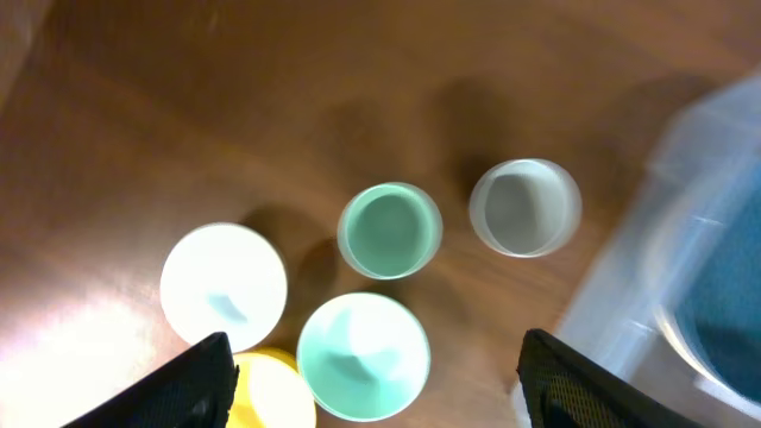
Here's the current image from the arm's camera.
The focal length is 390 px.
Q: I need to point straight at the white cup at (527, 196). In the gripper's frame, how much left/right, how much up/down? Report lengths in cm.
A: Aligning the claw with the white cup at (527, 196) in the gripper's own frame takes 14 cm right and 8 cm down.
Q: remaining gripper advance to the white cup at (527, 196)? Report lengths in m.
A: 0.28 m ahead.
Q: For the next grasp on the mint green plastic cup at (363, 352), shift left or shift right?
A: It's left for the mint green plastic cup at (363, 352).
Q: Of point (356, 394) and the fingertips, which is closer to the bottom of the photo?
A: Point (356, 394) is nearer the bottom of the photo than the fingertips.
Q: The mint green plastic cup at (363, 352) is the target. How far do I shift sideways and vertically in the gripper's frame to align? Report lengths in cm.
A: To center the mint green plastic cup at (363, 352) on the tool axis, the gripper moves 2 cm left and 23 cm down.
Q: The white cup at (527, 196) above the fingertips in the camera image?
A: Yes.
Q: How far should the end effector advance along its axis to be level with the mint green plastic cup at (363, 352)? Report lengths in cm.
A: Looks like 22 cm.
